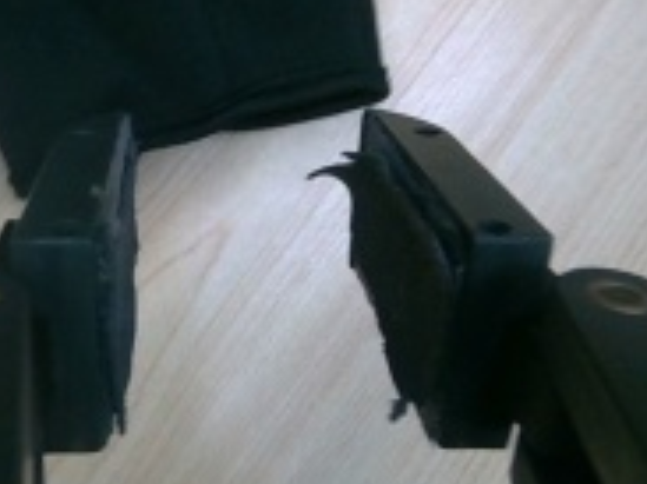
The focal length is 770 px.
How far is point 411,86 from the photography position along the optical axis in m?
0.183

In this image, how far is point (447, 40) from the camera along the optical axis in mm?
186

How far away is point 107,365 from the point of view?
8.4 centimetres

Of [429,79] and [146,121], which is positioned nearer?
[146,121]

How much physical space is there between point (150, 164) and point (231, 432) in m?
0.062

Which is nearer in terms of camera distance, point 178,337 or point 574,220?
point 178,337

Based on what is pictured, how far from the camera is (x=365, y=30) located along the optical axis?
0.166m

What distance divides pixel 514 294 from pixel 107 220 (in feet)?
0.143

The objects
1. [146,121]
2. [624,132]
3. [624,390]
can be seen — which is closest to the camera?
[624,390]

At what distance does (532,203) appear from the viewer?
7.65 inches

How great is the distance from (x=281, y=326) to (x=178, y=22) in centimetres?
7.0

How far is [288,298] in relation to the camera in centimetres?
17.5

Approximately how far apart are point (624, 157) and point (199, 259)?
0.109 m

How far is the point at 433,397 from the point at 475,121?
11.2 centimetres

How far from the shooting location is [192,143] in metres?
0.167

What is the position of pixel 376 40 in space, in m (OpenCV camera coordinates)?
(0.011, -0.044, 0.168)

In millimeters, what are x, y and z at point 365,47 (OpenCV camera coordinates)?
(9, -42, 165)

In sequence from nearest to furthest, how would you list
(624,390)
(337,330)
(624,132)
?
(624,390) → (337,330) → (624,132)

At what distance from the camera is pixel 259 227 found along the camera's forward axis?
173 mm

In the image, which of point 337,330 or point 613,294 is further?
point 337,330

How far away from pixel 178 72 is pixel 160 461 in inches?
3.31

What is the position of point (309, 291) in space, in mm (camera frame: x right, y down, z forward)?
(-4, 11, 177)

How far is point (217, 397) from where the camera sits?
0.560 ft
